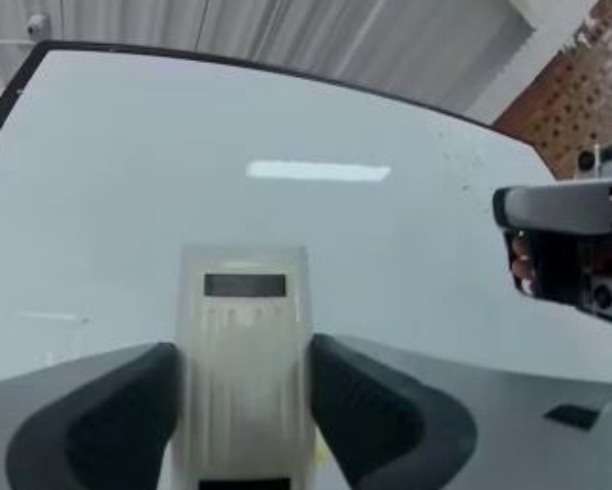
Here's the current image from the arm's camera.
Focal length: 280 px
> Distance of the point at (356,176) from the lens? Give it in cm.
From the viewpoint of this photo, the point at (356,176) is 33 cm away.
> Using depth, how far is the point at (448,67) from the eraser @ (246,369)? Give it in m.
Between the point at (448,67) and the eraser @ (246,369), the distance is 2.51 m.
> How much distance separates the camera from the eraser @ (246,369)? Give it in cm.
From the viewpoint of this photo, the eraser @ (246,369) is 10 cm away.
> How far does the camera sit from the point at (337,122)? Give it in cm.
The estimated depth of the point at (337,122) from the camera is 37 cm.
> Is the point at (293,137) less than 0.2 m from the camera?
No.
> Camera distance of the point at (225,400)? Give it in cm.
In this image, the depth of the point at (225,400) is roughly 9 cm.
